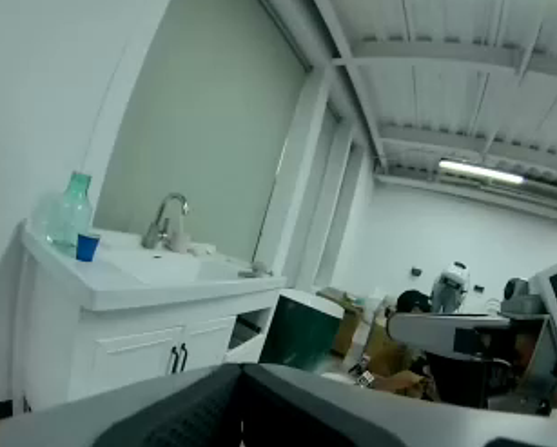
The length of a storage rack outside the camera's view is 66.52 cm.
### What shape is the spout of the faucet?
The spout is curved, arching over and down like a hook.

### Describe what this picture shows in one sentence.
A tilted view of a white-walled room shows a white sink cabinet with a bottle and a small blue cup on its left side, and a cluttered area with equipment and boxes on the right, with black gripper parts at the bottom edge.

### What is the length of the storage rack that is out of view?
66.52 cm

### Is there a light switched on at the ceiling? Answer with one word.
Yes

### Less than 1 m from the camera: is that where the spot near 71,208 is? Return a boolean.
true

